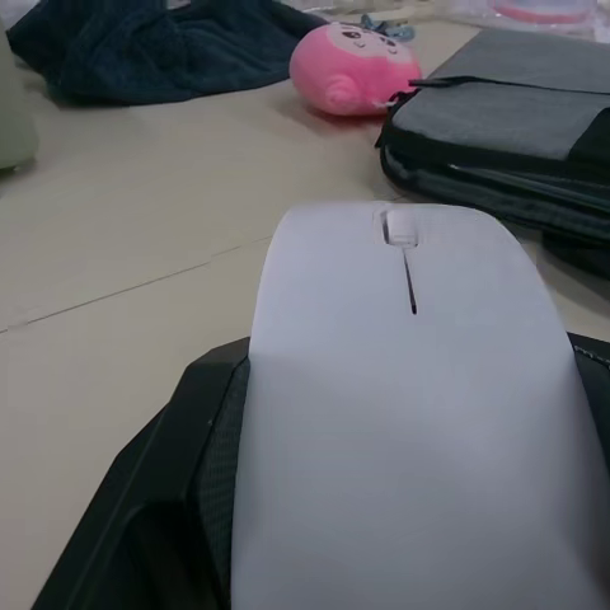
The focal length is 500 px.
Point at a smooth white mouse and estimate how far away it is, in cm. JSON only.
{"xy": [422, 467], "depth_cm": 7.4}
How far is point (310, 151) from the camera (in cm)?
32.8
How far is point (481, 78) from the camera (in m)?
0.30
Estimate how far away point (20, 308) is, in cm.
20.2
